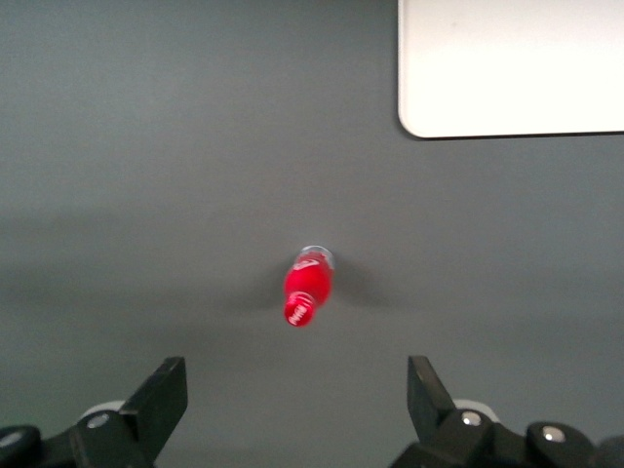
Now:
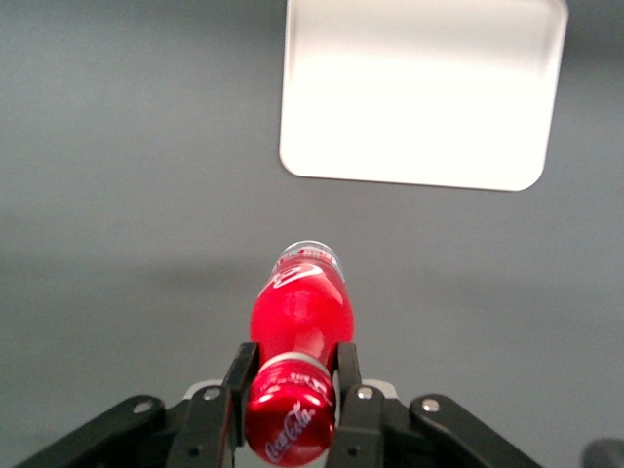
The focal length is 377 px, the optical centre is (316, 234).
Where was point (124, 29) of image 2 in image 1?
out of view
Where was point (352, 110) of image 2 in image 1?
[482, 53]
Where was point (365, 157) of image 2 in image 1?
[499, 106]
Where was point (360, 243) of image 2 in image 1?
[498, 207]
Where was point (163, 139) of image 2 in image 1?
[268, 111]
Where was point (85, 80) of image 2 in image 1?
[181, 56]
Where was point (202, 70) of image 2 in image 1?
[307, 28]
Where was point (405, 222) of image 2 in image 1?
[550, 178]
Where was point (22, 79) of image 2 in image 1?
[117, 64]
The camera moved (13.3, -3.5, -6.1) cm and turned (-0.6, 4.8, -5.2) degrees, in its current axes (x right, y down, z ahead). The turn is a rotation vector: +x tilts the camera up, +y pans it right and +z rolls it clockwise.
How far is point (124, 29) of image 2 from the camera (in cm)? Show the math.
In image 1: out of view, so can't triangulate
Depth ≈ 51.0 cm
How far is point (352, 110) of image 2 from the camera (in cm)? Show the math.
In image 1: (482, 53)
Lens distortion: small
Without the rotation = (482, 53) rotated by (0.6, -4.8, 5.2) degrees = (461, 68)
Disparity in x = 461 − 352 = 109 px
Pixels from centre = 461 − 316 = 145 px
Depth = (focal length × move right − pixels from centre × move ahead) ÷ disparity = (377 × 13.3 − 145 × (-6.1)) ÷ 109 = (5014.1 − (-884.5)) ÷ 109 = 5898.6 ÷ 109 = 54.1 cm
